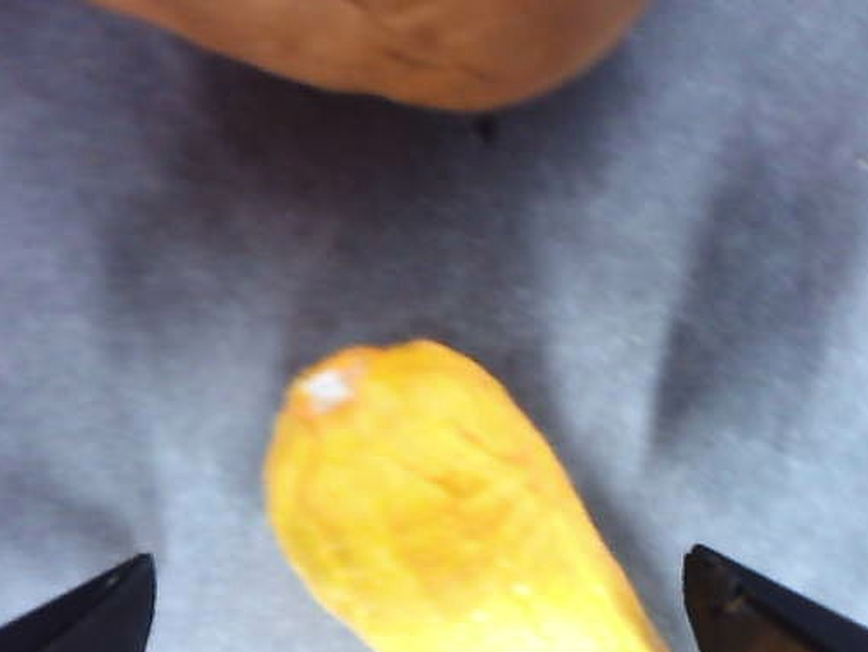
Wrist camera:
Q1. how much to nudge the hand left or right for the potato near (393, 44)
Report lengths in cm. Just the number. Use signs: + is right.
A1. -0.3

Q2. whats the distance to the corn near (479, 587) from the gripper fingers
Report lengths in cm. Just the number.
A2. 3.0

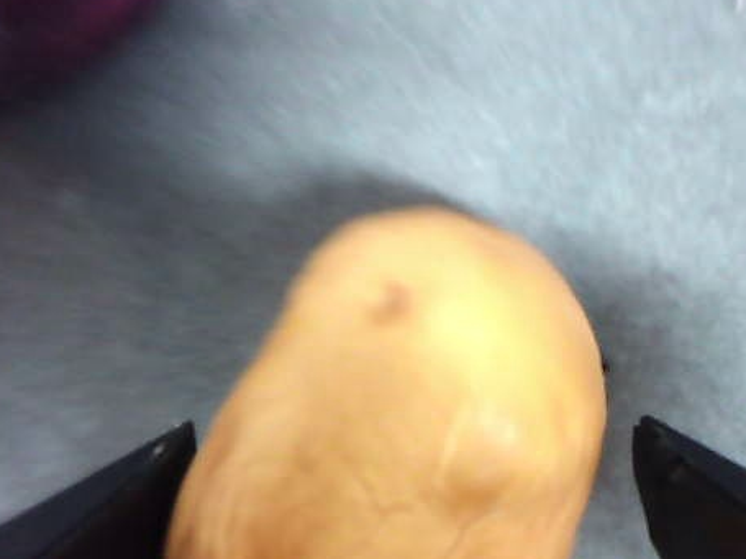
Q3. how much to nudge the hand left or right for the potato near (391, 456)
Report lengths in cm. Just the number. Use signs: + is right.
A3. -0.3

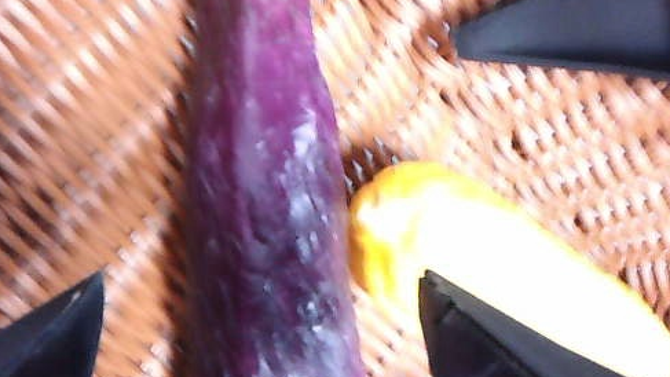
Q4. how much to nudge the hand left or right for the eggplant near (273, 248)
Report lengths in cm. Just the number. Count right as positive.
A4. +0.2

